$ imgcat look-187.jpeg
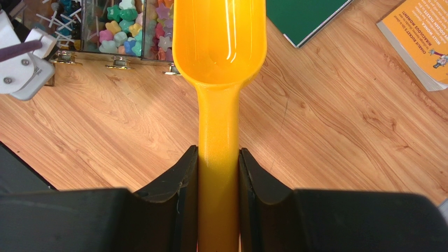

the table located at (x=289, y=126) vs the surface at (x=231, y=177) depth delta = 23.1 cm
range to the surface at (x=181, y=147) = 35.8 cm
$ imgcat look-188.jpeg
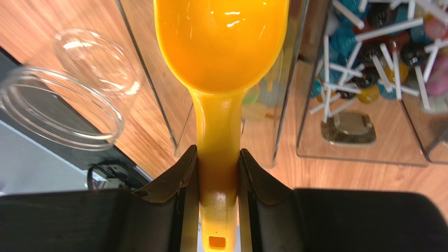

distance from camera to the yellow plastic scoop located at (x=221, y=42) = 10.7 cm
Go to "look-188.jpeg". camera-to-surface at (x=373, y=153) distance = 25.4 cm
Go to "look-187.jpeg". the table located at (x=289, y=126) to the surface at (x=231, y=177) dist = 25.3 cm
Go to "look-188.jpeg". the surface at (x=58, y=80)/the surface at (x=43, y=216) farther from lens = the surface at (x=58, y=80)
